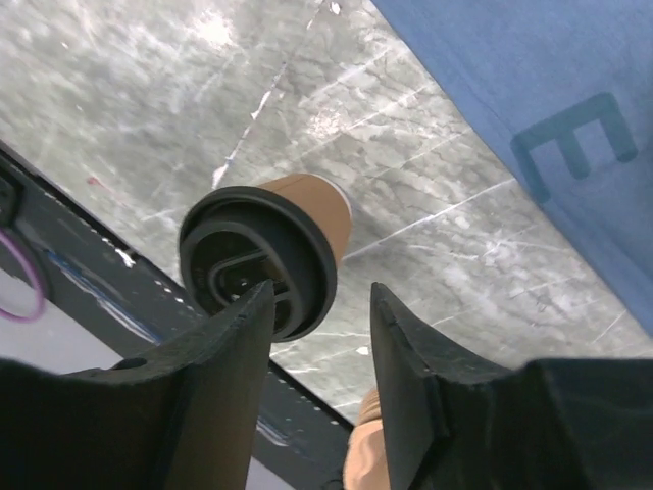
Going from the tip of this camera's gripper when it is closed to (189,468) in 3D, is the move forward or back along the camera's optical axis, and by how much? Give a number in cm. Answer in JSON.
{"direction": "back", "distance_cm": 7.9}

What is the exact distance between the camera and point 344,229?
0.859ft

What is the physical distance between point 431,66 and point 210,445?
218mm

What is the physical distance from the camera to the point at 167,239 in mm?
340

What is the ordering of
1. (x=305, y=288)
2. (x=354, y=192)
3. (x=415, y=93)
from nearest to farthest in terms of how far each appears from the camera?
(x=305, y=288) < (x=415, y=93) < (x=354, y=192)

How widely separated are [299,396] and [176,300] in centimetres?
14.3

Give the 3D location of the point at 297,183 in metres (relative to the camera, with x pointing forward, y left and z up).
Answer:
(0.248, 0.023, 0.037)

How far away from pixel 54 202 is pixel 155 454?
38.1 cm

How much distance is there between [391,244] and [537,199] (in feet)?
0.316

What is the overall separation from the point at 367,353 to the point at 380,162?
0.157 metres

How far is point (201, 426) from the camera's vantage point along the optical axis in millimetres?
72

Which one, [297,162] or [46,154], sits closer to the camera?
[297,162]

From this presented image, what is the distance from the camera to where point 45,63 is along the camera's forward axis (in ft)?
1.003

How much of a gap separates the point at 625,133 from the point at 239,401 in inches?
9.25

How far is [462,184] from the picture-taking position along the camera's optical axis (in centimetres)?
25.3

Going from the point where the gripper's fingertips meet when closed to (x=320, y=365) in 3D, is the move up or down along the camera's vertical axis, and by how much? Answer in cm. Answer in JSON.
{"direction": "down", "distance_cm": 8.8}

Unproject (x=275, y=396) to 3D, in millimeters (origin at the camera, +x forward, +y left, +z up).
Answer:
(376, 55, -144)

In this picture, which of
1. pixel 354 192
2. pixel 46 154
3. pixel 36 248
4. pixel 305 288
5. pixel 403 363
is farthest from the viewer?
pixel 36 248

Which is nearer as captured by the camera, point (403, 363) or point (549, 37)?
point (403, 363)

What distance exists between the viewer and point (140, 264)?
361mm

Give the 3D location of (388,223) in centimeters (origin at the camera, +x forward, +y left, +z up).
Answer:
(27.7, -3.7, 1.4)

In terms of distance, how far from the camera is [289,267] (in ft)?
0.602

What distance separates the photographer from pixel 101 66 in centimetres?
29.2

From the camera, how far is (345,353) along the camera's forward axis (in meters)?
0.333

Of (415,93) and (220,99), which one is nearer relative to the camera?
(415,93)

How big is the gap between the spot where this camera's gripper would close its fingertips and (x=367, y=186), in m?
0.137

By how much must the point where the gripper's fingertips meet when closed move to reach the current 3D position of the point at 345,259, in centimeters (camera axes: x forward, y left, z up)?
(14.9, -1.4, 0.6)
